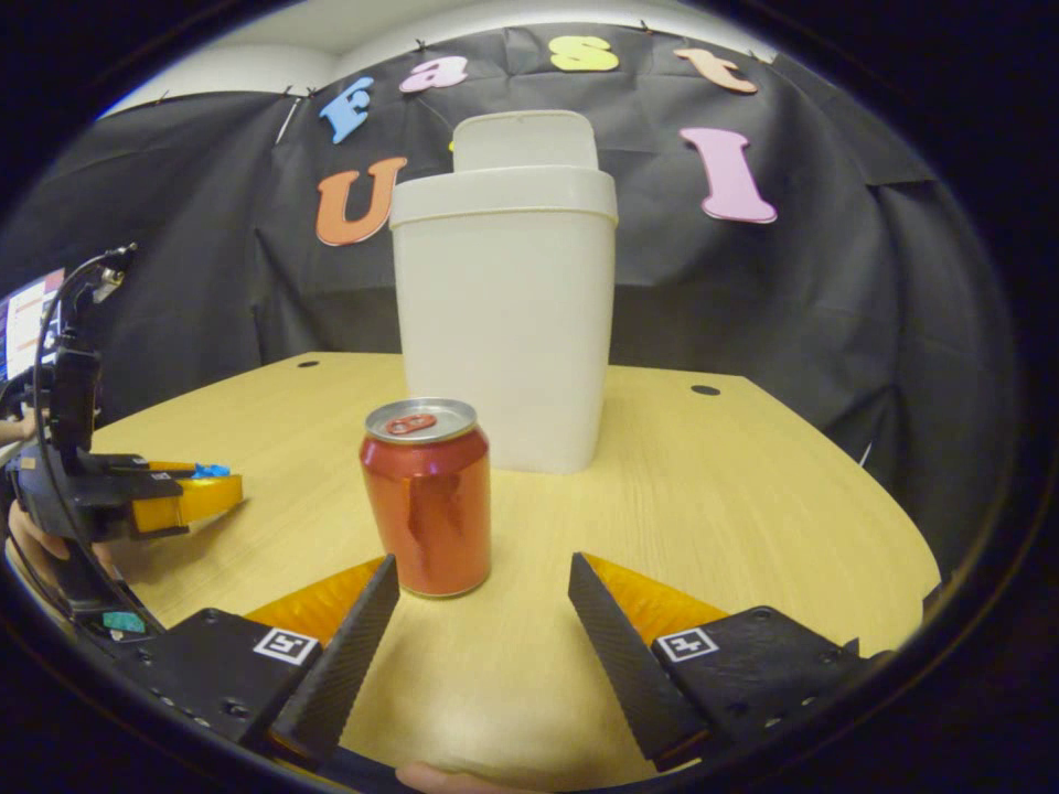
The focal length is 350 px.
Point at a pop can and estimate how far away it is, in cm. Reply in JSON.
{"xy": [426, 442], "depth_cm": 15.3}
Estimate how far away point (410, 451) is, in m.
0.153
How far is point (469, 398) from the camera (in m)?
0.320
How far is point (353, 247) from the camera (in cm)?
80.9
